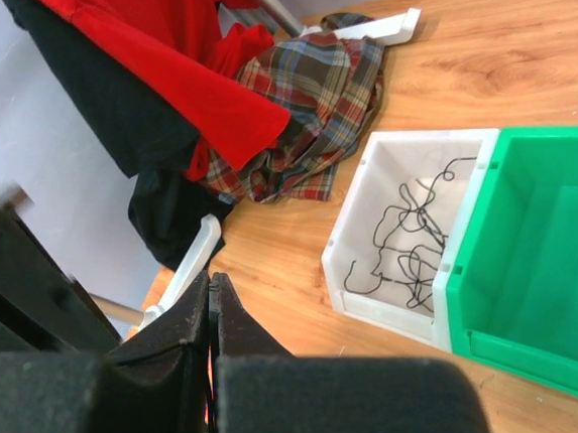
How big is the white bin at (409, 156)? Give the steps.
Physical span ≈ 18.4 cm
Opposite edges: (381, 326), (424, 131)
Span in the image = sqrt((424 - 381)^2 + (326 - 131)^2) = 200 px
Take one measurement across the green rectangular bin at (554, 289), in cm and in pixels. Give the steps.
Physical span ≈ 18.5 cm
Opposite edges: (554, 127), (554, 387)
Span in the image = 387 - 127 = 260 px
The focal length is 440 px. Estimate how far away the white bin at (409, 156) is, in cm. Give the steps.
Distance from the camera = focal length * physical span / span in the image = 440 * 18.4 / 200 = 40.5 cm
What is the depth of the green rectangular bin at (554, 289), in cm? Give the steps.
Distance from the camera = focal length * physical span / span in the image = 440 * 18.5 / 260 = 31.3 cm
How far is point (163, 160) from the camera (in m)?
0.455
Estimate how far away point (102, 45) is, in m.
0.374
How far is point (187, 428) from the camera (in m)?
0.061
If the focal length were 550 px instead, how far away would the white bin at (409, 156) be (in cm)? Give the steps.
Distance from the camera = focal length * physical span / span in the image = 550 * 18.4 / 200 = 50.6 cm
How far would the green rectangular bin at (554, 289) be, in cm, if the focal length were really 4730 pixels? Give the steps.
Distance from the camera = focal length * physical span / span in the image = 4730 * 18.5 / 260 = 336.6 cm
